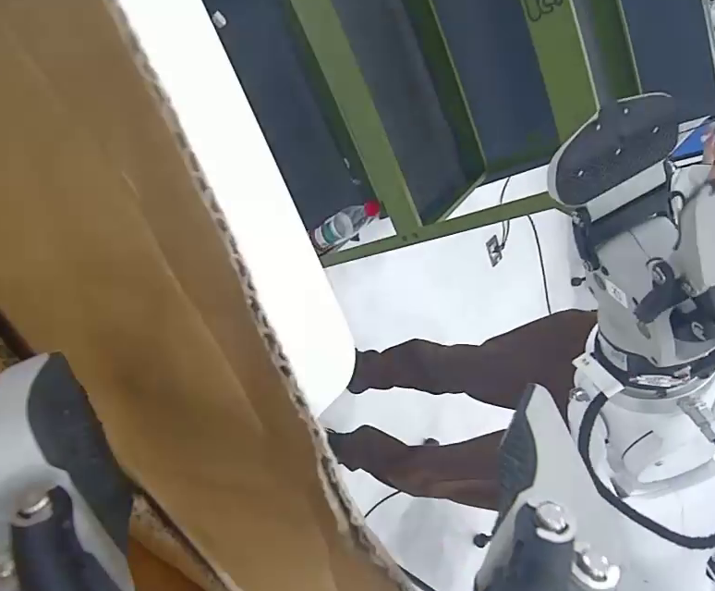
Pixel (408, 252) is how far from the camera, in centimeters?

approx. 164.6 centimeters

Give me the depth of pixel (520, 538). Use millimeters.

approx. 75 millimeters

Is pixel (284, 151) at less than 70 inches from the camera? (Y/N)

Y

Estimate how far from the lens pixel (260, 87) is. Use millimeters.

approx. 1027 millimeters

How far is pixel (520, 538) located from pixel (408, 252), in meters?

approx. 1.590 meters

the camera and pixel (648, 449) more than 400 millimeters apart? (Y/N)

N

